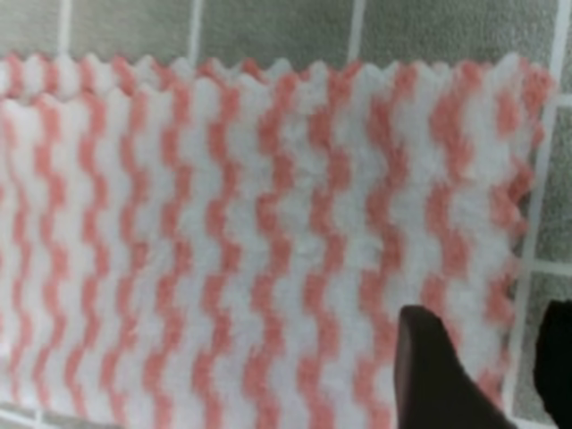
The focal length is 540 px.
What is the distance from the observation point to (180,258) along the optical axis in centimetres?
15.7

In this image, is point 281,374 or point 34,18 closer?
point 281,374

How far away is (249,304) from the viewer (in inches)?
5.86

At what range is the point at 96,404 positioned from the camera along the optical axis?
0.164m

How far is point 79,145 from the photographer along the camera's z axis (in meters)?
0.169

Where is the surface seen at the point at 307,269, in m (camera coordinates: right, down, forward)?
(0.008, 0.010, 0.144)

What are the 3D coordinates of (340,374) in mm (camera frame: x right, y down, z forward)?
(17, 37, 142)

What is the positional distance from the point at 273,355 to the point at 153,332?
0.123 feet

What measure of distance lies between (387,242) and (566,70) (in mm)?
56

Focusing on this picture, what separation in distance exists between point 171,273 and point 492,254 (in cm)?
8.7

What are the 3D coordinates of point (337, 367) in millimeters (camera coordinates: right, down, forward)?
(16, 36, 142)

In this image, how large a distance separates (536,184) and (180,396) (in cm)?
10.9

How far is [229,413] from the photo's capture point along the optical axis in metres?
0.151

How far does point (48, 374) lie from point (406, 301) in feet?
0.370

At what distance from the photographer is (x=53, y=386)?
170 mm

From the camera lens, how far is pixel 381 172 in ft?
0.448

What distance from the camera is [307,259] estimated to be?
144 millimetres

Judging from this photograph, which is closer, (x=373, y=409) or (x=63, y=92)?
(x=373, y=409)

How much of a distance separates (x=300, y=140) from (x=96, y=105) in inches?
2.64

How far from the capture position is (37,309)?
17.6cm

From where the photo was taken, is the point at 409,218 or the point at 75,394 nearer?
the point at 409,218
